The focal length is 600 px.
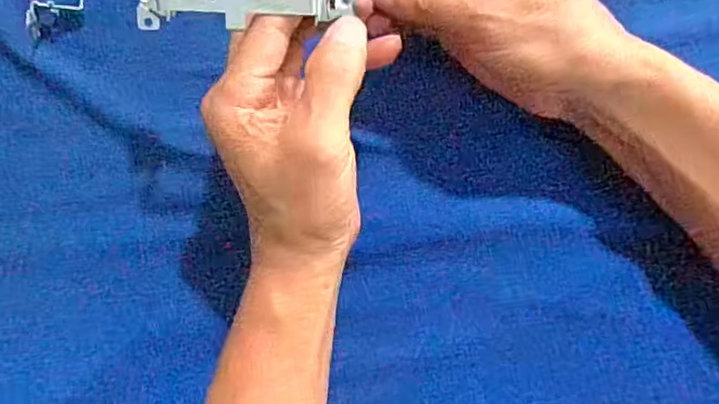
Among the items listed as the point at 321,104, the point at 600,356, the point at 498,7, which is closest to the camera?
the point at 321,104

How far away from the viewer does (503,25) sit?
0.279m

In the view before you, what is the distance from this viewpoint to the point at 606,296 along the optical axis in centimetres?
34.9

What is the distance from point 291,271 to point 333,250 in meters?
0.022

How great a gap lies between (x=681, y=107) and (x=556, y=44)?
0.212 feet

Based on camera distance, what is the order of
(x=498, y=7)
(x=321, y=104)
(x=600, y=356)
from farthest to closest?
1. (x=600, y=356)
2. (x=498, y=7)
3. (x=321, y=104)

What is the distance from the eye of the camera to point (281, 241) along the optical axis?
0.901ft

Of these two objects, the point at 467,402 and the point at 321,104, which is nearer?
the point at 321,104

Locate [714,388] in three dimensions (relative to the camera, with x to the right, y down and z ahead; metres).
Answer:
(0.184, 0.097, 0.334)

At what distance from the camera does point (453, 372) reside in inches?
14.15

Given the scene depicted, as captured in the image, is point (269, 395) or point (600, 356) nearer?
point (269, 395)

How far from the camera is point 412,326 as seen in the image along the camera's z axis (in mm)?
355

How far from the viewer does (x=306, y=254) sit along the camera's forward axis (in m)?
0.275

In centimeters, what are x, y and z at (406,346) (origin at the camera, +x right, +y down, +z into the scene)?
(2.6, 8.3, 35.4)

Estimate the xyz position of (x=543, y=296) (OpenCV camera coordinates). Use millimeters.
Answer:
(105, 53, 357)

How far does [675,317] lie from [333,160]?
212 mm

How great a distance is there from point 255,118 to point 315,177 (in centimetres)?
3.8

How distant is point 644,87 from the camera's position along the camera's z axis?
285mm

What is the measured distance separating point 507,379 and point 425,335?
5.4 cm

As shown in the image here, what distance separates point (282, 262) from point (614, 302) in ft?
0.627

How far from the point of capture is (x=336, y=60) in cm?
25.8

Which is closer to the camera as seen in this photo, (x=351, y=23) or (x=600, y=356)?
(x=351, y=23)

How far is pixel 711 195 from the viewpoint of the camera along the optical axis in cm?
29.3
